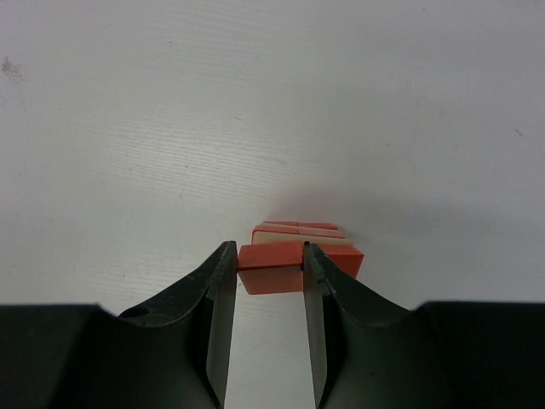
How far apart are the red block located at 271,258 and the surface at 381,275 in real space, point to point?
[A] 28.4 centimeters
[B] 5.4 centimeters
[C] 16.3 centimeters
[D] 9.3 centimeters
C
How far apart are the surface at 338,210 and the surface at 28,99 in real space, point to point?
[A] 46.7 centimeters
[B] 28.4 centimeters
B
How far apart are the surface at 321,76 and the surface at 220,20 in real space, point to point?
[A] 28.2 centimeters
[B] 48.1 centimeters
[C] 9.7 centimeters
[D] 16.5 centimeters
C
